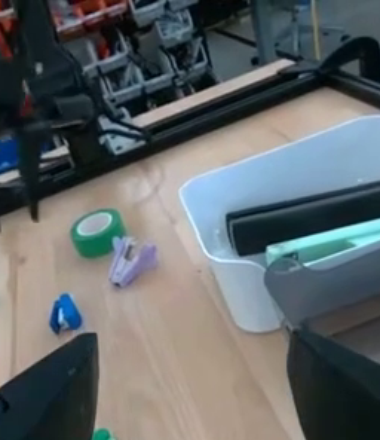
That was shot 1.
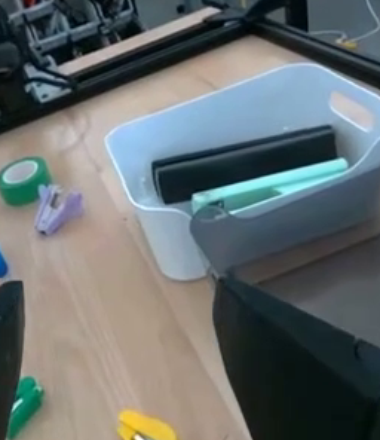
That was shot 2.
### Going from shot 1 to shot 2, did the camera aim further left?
no

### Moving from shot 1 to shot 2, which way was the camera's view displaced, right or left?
right

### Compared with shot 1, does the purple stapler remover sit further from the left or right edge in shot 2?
right

